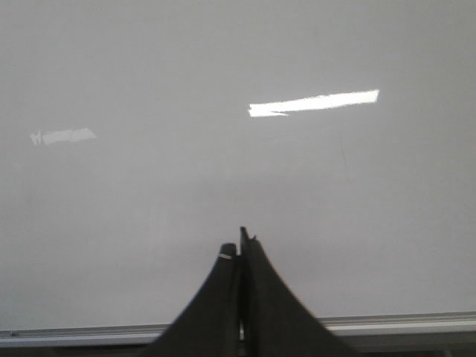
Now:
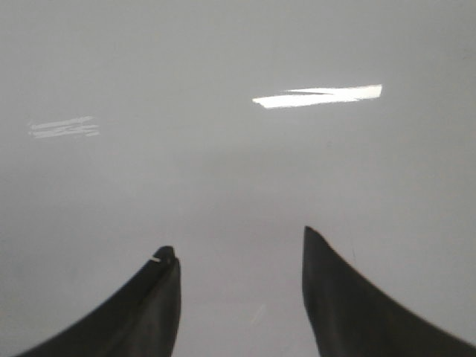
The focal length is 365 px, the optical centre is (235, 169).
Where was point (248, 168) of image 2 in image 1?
[225, 63]
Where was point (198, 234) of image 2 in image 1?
[169, 142]
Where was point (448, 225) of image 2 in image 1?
[450, 118]
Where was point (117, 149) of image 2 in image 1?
[79, 48]
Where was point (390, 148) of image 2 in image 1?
[382, 31]
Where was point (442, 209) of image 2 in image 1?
[442, 99]
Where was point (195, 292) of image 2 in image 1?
[167, 210]
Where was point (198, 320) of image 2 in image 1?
[171, 244]
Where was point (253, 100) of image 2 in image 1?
out of view
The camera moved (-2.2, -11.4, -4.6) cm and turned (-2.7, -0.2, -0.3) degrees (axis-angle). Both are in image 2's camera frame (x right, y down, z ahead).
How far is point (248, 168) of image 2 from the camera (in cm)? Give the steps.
In image 1: (225, 63)
Lens distortion: small
Without the rotation = (225, 63) rotated by (2.7, 0.2, 0.3) degrees = (227, 44)
Parallax in y = 44 − 168 = -124 px
Pixels from centre = 44 − 169 = -125 px
Depth = (focal length × move down − pixels from centre × move ahead) / parallax = (365 × (-11.4) − (-125) × (-4.6)) / (-124) = (-4161 − 575) / (-124) = -4736 / (-124) = 38.2 cm
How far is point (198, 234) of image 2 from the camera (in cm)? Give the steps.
In image 1: (169, 142)
Lens distortion: small
Without the rotation = (169, 142) rotated by (2.7, 0.2, 0.3) degrees = (170, 124)
Parallax in y = 124 − 234 = -110 px
Pixels from centre = 124 − 169 = -45 px
Depth = (focal length × move down − pixels from centre × move ahead) / parallax = (365 × (-11.4) − (-45) × (-4.6)) / (-110) = (-4161 − 207) / (-110) = -4368 / (-110) = 39.7 cm
